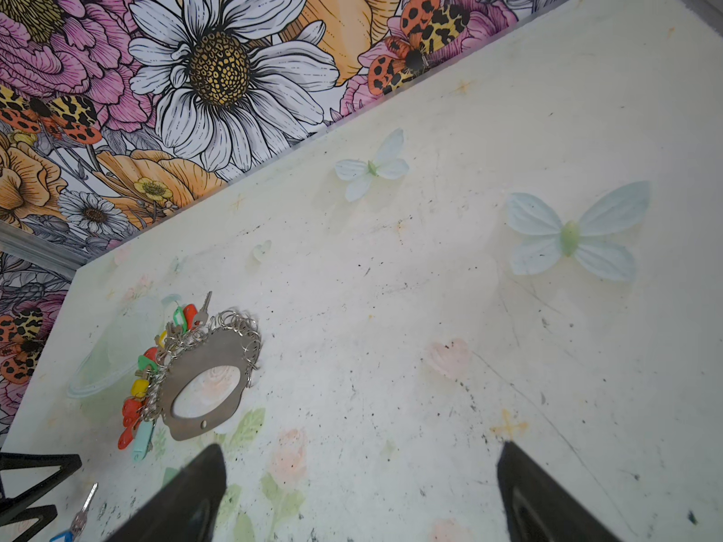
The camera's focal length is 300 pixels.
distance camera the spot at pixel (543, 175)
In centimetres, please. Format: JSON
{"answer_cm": 29}
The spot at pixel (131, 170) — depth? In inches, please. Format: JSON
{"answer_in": 22}
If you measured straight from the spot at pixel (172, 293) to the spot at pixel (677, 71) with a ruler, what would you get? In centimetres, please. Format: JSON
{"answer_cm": 66}
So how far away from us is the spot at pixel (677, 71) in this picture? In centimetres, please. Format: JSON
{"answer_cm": 28}
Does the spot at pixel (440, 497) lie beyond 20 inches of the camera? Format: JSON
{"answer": false}
